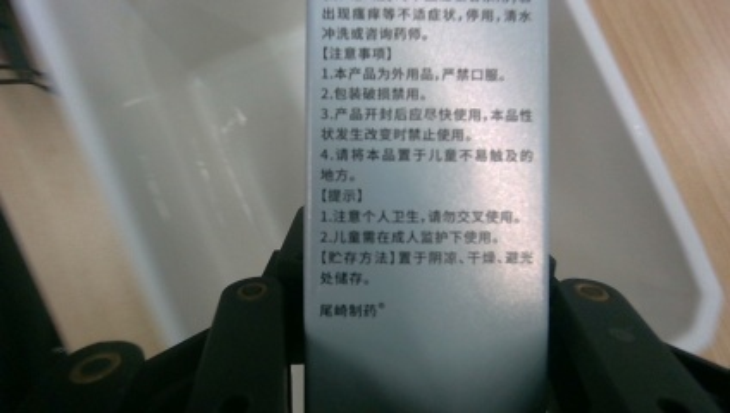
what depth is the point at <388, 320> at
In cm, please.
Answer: 6.7 centimeters
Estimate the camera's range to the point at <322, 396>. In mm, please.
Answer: 66 millimeters
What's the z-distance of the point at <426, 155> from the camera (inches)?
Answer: 2.6 inches
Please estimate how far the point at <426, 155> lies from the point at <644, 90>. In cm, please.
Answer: 29.6 centimeters
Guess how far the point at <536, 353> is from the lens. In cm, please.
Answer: 6.7 centimeters
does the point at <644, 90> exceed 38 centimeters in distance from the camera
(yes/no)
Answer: No
